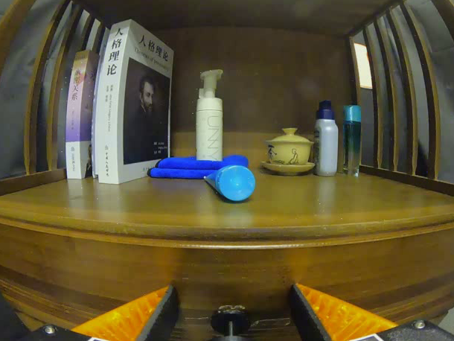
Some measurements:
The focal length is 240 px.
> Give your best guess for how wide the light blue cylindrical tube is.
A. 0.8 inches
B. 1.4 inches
B.
